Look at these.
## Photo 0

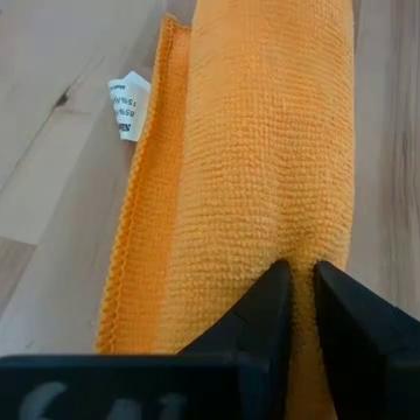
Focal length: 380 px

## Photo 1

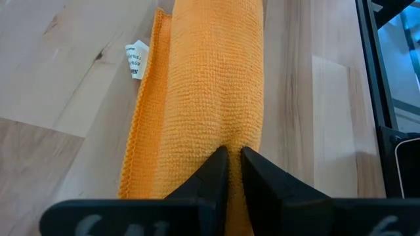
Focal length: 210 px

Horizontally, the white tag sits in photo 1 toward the left.
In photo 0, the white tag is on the left.
